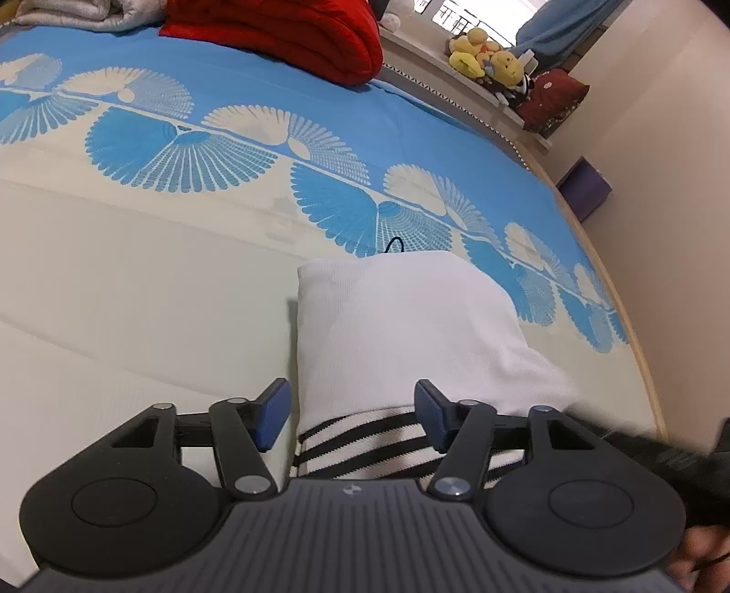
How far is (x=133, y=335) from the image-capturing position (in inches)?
9.02

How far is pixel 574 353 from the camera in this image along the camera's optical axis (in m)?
0.552

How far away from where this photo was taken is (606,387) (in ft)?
1.812

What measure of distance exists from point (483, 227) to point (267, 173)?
0.428m

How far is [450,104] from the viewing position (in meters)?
1.179

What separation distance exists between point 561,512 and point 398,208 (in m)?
0.506

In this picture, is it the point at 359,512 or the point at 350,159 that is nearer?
the point at 359,512

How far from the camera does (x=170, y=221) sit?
30.4cm

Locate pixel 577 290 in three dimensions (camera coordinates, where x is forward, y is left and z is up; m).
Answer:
(0.729, -0.558, 0.032)

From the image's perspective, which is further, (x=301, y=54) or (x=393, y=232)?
(x=301, y=54)

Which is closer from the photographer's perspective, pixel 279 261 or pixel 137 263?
pixel 137 263

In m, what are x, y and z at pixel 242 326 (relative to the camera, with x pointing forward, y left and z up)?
(0.285, 0.100, -0.021)

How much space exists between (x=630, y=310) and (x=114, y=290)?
1537mm

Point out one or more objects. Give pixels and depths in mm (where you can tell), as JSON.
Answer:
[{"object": "red blanket", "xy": [282, 36], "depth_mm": 619}, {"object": "blue-and-cream bedspread", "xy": [136, 282], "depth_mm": 253}, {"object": "purple box", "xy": [583, 186], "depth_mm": 1186}, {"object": "small white garment", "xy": [401, 328]}]

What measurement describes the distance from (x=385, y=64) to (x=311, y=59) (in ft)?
1.836

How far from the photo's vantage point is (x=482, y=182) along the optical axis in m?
0.784

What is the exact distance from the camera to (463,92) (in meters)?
1.188

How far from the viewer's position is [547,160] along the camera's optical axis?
136.8 centimetres
